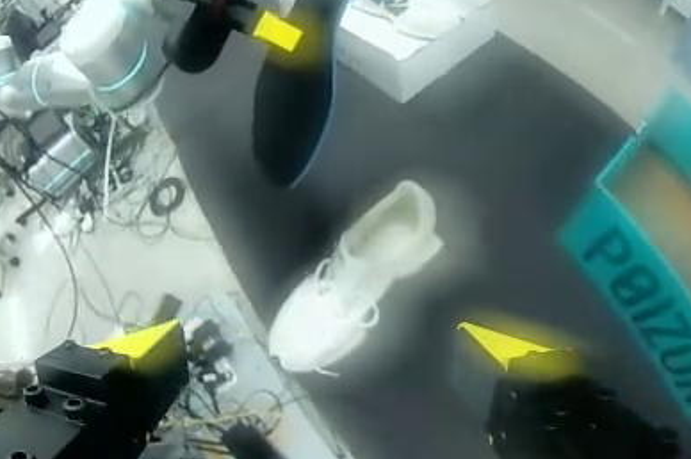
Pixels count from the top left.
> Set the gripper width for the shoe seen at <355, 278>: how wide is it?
roughly 8.1 centimeters
